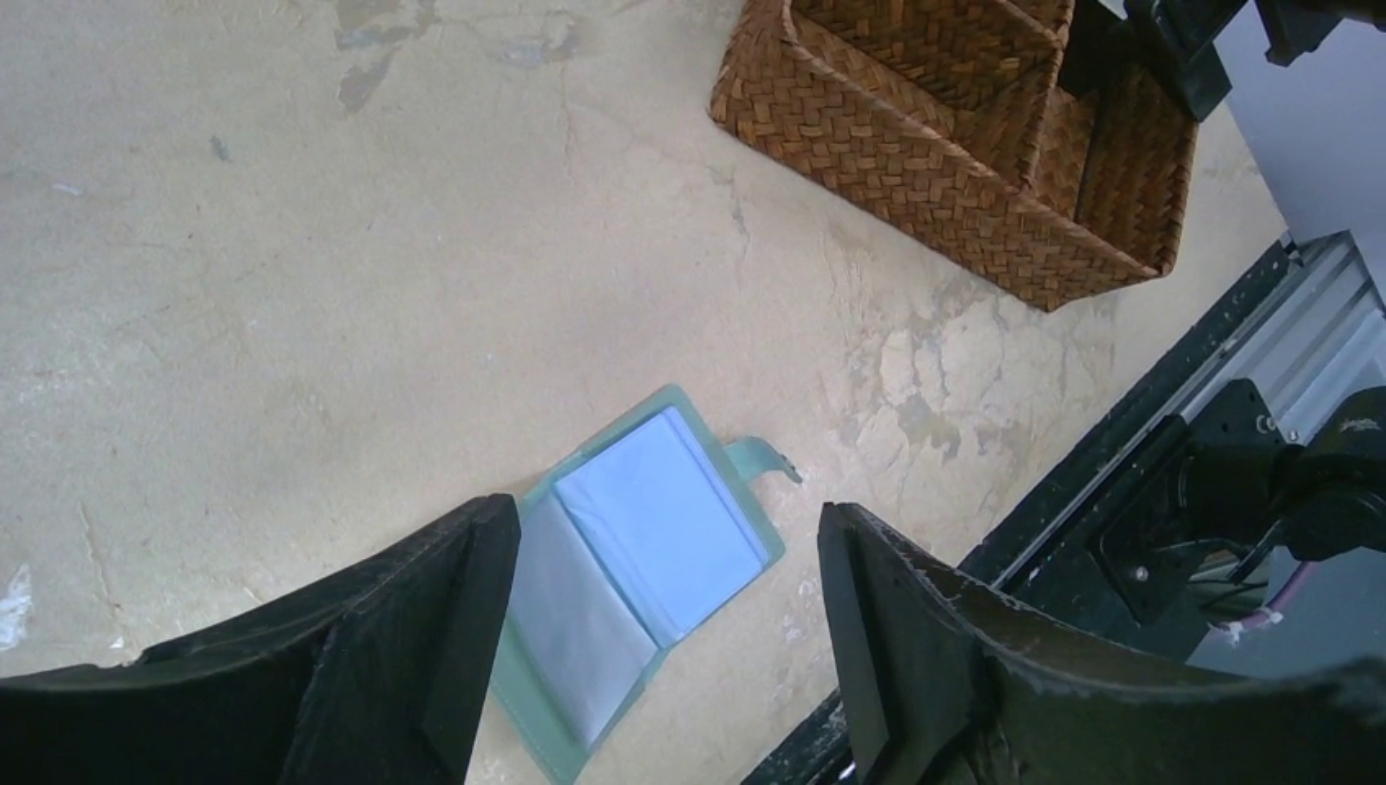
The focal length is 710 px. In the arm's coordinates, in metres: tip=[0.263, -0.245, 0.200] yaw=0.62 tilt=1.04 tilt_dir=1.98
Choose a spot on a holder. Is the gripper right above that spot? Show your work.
Holder: at (646, 565)
Where the gripper would land: (545, 510)
Offset right in the picture ≈ 0.048 m
Offset up in the picture ≈ -0.024 m
Picture right, in the arm's axes = (cos(yaw), sin(yaw)) = (cos(0.62), sin(0.62)) = (0.814, 0.581)
Picture up, in the arm's axes = (-sin(yaw), cos(yaw)) = (-0.581, 0.814)
Move = offset right * picture right + offset up * picture up = 0.048 * (0.814, 0.581) + (-0.024) * (-0.581, 0.814) = (0.053, 0.008) m
New position = tip + move = (0.263, -0.245) + (0.053, 0.008) = (0.316, -0.237) m
Length of the move = sqrt(0.053^2 + 0.008^2) = 0.054 m
Lined up (within 0.02 m)? 0.054 >= 0.02, so no
